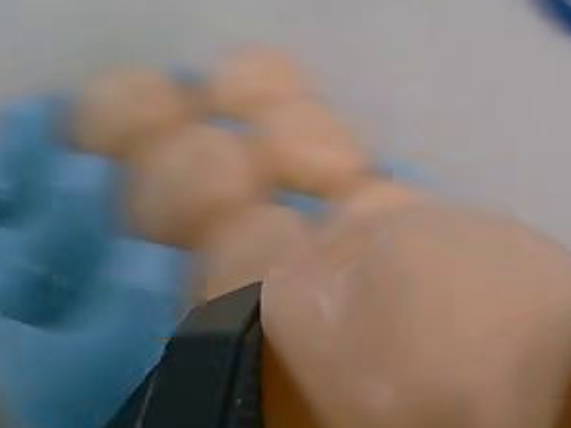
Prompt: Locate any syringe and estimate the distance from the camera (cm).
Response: no syringe visible

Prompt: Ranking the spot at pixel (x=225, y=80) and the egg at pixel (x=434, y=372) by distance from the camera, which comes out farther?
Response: spot at pixel (x=225, y=80)

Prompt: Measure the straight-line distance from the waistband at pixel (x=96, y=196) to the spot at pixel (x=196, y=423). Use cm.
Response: not visible

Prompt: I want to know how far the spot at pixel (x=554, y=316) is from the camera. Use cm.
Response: 8.1

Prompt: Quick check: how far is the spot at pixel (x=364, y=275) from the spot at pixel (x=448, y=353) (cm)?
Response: 1.3

